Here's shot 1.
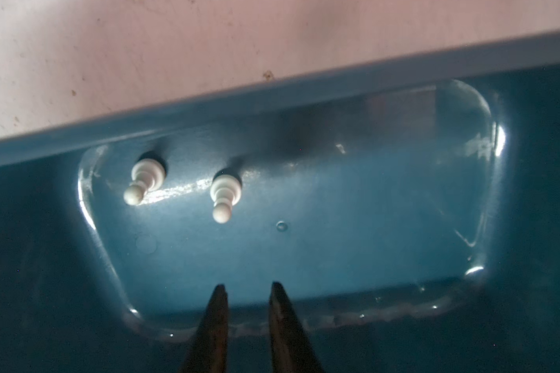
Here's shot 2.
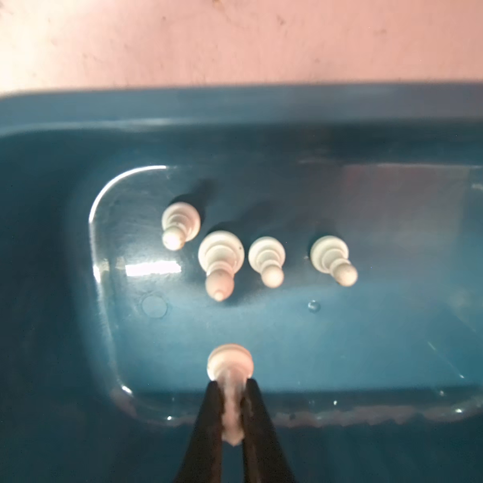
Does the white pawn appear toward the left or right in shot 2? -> right
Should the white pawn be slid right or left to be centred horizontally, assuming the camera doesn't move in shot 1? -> right
